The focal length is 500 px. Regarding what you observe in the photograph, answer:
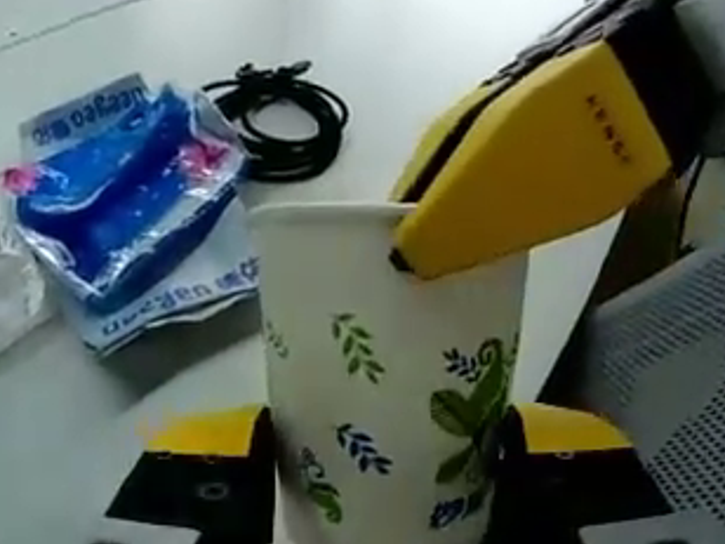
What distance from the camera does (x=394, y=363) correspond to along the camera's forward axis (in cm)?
9.2

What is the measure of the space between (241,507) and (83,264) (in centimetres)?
18.0

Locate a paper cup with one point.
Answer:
(382,380)

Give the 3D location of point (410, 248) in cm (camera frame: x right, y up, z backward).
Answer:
(0.8, 0.4, -8.3)

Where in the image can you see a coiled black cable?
[274,121]

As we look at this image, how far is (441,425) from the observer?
0.095 m

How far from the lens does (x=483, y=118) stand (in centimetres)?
7.9

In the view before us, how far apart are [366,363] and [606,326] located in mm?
200

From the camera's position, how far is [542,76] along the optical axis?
0.074 m

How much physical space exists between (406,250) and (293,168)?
0.778 feet

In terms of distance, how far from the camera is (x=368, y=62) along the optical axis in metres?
0.426

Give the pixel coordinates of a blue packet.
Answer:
(123, 189)

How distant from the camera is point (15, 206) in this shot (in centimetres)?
19.4

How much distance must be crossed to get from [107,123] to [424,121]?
0.239 m

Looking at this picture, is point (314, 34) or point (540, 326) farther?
point (314, 34)

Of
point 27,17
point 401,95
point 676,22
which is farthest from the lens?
point 27,17

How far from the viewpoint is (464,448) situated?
99mm

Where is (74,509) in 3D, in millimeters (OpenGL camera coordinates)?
(-119, -104, -165)

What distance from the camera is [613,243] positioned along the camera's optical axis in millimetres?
309

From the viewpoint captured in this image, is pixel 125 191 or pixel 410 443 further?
pixel 125 191
